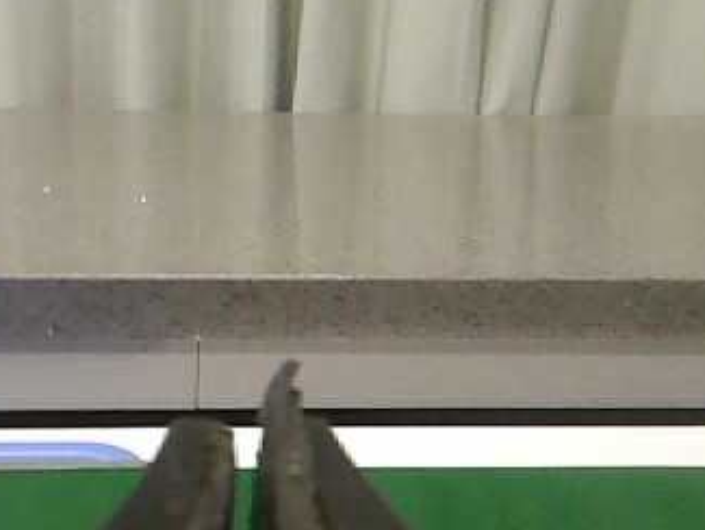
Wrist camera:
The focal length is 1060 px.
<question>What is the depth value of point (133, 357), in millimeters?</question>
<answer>It's 615 millimeters away.</answer>
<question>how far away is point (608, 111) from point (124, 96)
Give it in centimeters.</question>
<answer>57.6 centimeters</answer>
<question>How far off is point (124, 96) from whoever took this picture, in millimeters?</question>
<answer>Depth: 1190 millimeters.</answer>
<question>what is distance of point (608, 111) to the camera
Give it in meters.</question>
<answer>Around 1.308 meters.</answer>
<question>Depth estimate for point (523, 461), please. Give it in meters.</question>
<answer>0.613 meters from the camera.</answer>
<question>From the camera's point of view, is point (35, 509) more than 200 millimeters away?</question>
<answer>yes</answer>
